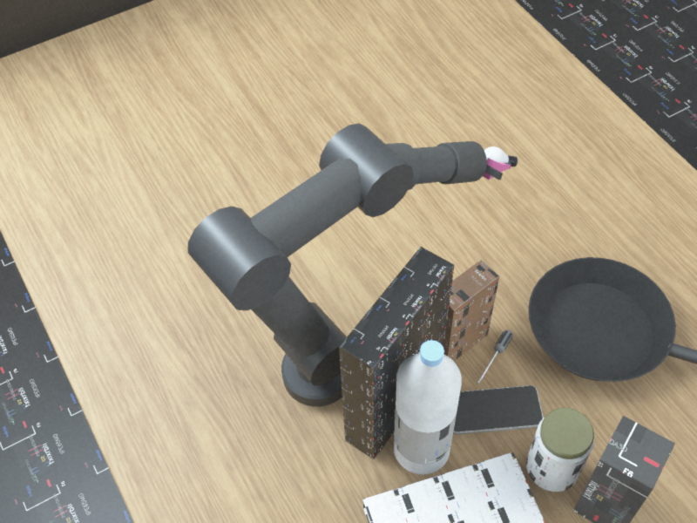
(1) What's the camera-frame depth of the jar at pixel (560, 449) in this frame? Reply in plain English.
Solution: The jar at pixel (560, 449) has a depth from the camera of 1.28 meters.
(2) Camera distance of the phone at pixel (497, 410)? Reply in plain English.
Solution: In this image, the depth of the phone at pixel (497, 410) is roughly 1.45 meters.
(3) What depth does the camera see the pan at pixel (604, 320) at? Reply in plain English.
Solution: The distance between the lens and the pan at pixel (604, 320) is 1.55 meters.
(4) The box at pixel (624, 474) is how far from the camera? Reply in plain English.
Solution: The box at pixel (624, 474) has a depth from the camera of 1.20 meters.
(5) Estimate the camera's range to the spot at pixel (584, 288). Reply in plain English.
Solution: The spot at pixel (584, 288) sits 1.59 meters from the camera.
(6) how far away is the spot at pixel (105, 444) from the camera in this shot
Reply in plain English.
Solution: The spot at pixel (105, 444) has a depth from the camera of 1.44 meters.
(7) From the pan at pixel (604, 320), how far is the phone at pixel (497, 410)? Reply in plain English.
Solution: Measured in 3D, the distance from the pan at pixel (604, 320) to the phone at pixel (497, 410) is 0.26 meters.
